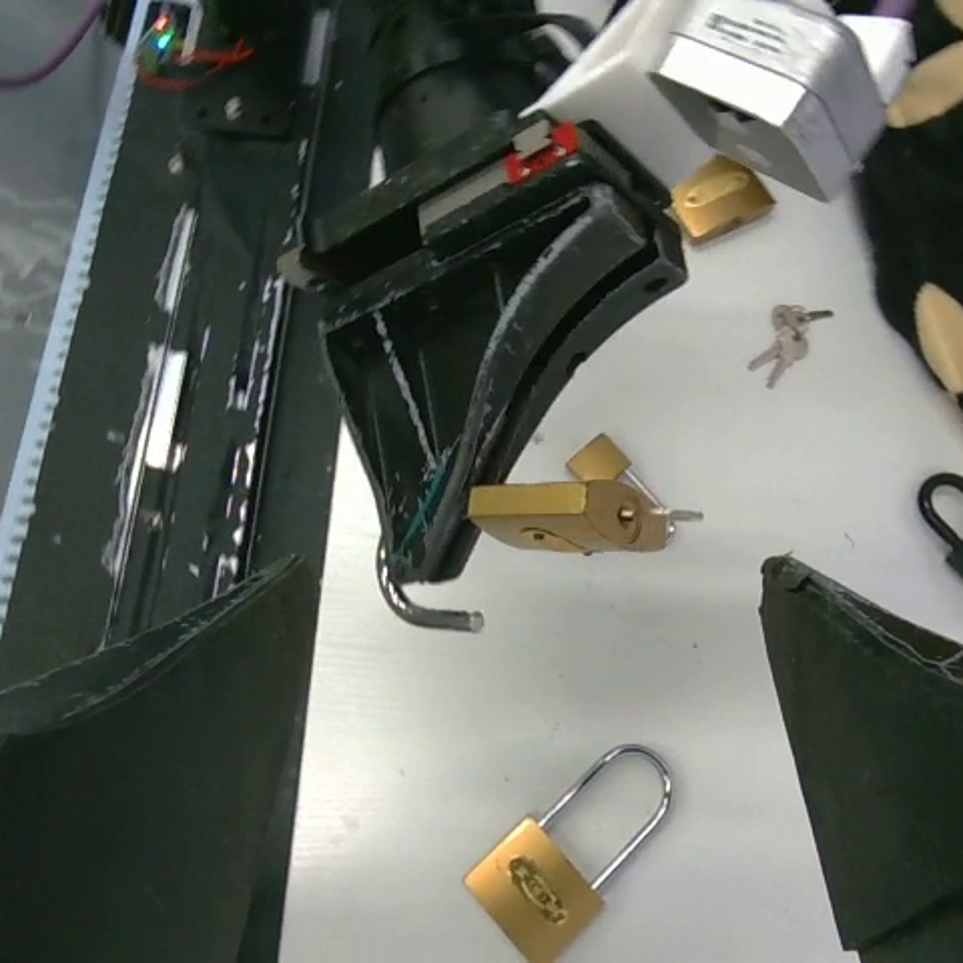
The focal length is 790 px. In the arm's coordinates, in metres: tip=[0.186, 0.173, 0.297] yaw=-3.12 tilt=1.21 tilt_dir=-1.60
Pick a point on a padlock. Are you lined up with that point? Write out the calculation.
Padlock: at (528, 883)
Spot straight below the gripper: (474, 682)
Gap right in the picture ≈ 0.028 m
Gap up in the picture ≈ -0.097 m
Picture right, in the arm's axes = (cos(yaw), sin(yaw)) = (cos(-3.12), sin(-3.12)) = (-1.000, -0.022)
Picture up, in the arm's axes = (-sin(yaw), cos(yaw)) = (0.022, -1.000)
Move = gap right × picture right + gap up × picture up = 0.028 × (-1.000, -0.022) + (-0.097) × (0.022, -1.000) = (-0.030, 0.096) m
New position = tip + move = (0.186, 0.173) + (-0.030, 0.096) = (0.156, 0.269) m
Distance to move = √((-0.030)² + 0.096²) = 0.101 m
Lined up (within 0.02 m)? 0.101 ≥ 0.02, so no
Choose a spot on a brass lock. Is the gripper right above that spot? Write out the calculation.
Brass lock: at (723, 195)
Spot straight below the gripper: (474, 682)
Gap right in the picture ≈ 0.155 m
Gap up in the picture ≈ 0.311 m
Picture right, in the arm's axes = (cos(yaw), sin(yaw)) = (cos(-3.12), sin(-3.12)) = (-1.000, -0.022)
Picture up, in the arm's axes = (-sin(yaw), cos(yaw)) = (0.022, -1.000)
Move = gap right × picture right + gap up × picture up = 0.155 × (-1.000, -0.022) + 0.311 × (0.022, -1.000) = (-0.148, -0.314) m
New position = tip + move = (0.186, 0.173) + (-0.148, -0.314) = (0.038, -0.141) m
Distance to move = √((-0.148)² + (-0.314)²) = 0.347 m
Lined up (within 0.02 m)? 0.347 ≥ 0.02, so no
